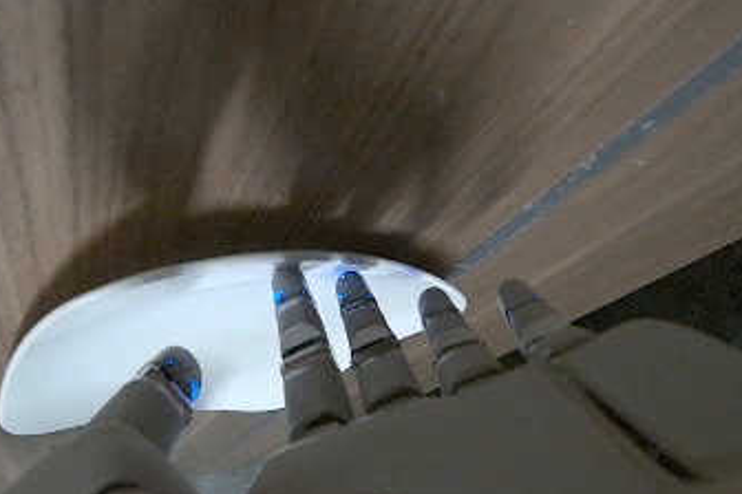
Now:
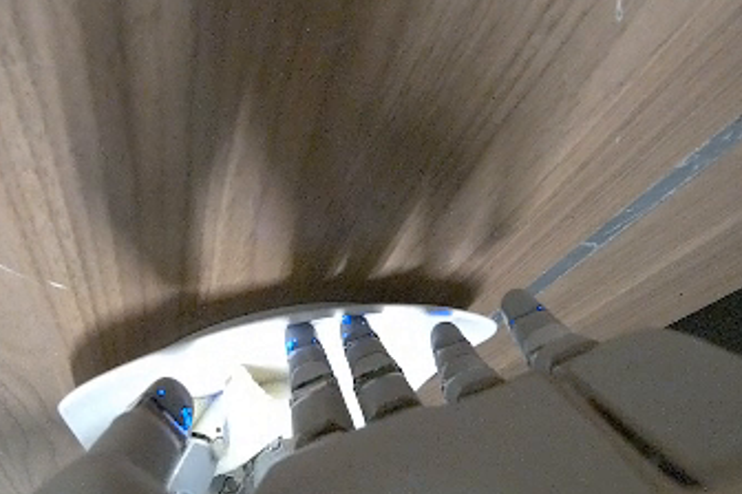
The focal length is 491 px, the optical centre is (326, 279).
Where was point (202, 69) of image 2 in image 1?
[82, 123]
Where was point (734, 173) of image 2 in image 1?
[572, 214]
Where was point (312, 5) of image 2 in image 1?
[177, 83]
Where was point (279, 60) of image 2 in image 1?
[153, 120]
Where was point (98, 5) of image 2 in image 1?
out of view
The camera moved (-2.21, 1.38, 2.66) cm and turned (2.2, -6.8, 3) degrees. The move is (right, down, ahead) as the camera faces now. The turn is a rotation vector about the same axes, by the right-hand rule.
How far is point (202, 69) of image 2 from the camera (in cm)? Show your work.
Match in image 1: (82, 123)
Lens distortion: small, but non-square pixels can throw off triangulation
Estimated depth: about 11.0 cm
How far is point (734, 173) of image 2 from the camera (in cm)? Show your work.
Match in image 1: (572, 214)
Lens distortion: small, but non-square pixels can throw off triangulation
Estimated depth: about 21.7 cm
